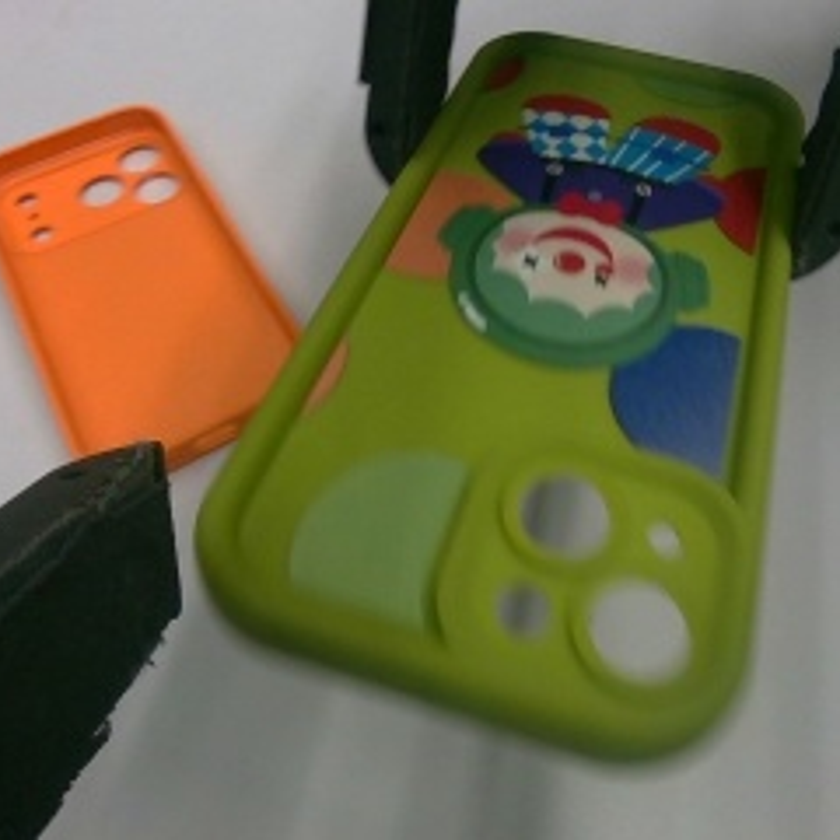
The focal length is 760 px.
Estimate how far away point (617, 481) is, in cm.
10.8
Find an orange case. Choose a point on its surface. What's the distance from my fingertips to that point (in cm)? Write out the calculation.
Where the fingertips would meet: at (540, 470), depth: about 11.4 cm
Orange case: at (145, 285), depth: about 25.8 cm
Ahead = object depth - fingertip depth = 25.8 - 11.4 = 14.4 cm
Right of the fingertips: about -12.2 cm
Down from the fingertips: about -5.4 cm
Distance = sqrt(ahead^2 + right^2 + down^2) = sqrt(14.4^2 + (-12.2)^2 + (-5.4)^2) = 19.6 cm
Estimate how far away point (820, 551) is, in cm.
21.0
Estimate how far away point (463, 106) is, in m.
0.16
